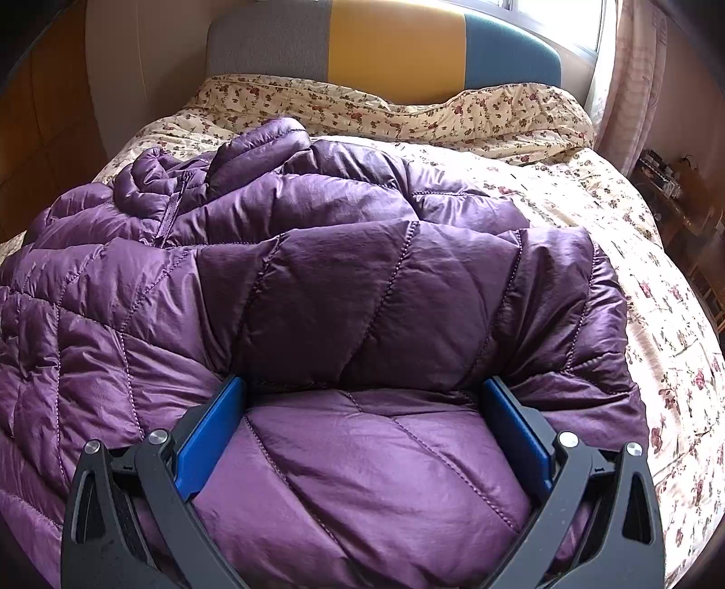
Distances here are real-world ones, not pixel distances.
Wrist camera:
The point at <513, 263> and the point at <287, 392> sit about 11 centimetres from each other.
Given the point at <277, 157> and the point at <247, 79>, the farther one from the lens is the point at <247, 79>.
The real-world distance between the point at <207, 439> and the point at <448, 309> is approximately 10 centimetres.
